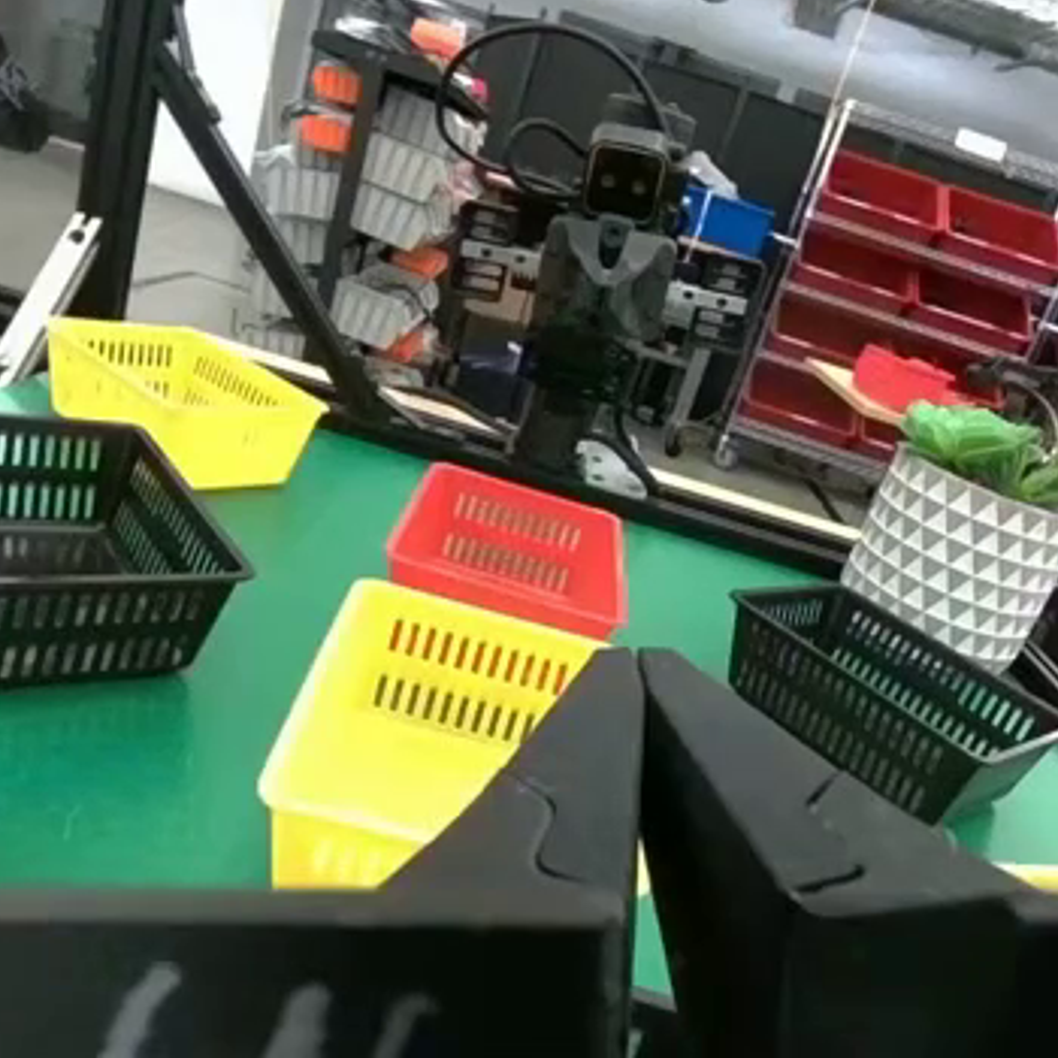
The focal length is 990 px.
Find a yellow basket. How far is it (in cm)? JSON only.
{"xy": [219, 427], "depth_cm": 53.4}
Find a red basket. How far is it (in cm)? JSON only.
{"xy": [494, 545], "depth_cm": 55.7}
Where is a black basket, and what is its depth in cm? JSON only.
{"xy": [52, 548], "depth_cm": 44.3}
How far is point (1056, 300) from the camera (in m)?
3.666
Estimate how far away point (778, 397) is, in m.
4.171
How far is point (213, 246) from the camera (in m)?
4.737
